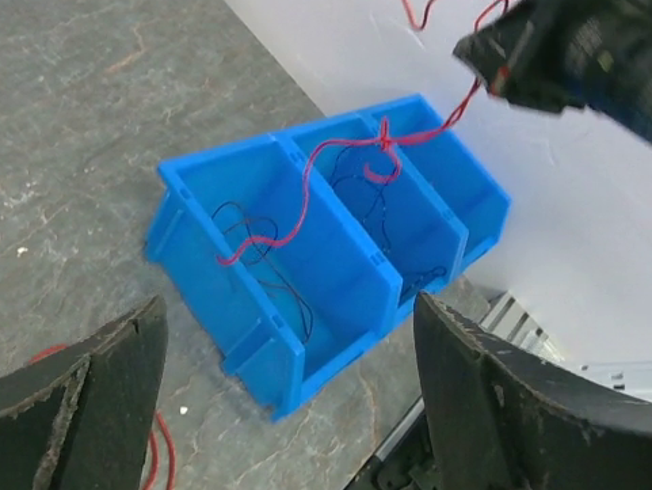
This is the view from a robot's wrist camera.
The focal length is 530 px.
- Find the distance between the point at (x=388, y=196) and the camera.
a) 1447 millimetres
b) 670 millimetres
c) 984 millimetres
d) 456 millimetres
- b) 670 millimetres
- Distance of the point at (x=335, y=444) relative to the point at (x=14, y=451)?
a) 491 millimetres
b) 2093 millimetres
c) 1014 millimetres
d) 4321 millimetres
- a) 491 millimetres
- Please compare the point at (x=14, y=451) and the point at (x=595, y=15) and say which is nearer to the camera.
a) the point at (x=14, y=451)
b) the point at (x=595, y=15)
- a) the point at (x=14, y=451)
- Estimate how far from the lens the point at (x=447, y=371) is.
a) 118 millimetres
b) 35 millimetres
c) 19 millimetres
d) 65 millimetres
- a) 118 millimetres
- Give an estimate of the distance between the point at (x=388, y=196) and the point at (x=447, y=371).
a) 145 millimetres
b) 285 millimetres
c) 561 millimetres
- c) 561 millimetres
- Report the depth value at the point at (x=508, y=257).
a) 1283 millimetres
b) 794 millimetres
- b) 794 millimetres
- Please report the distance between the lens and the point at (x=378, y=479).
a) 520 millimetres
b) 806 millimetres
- a) 520 millimetres
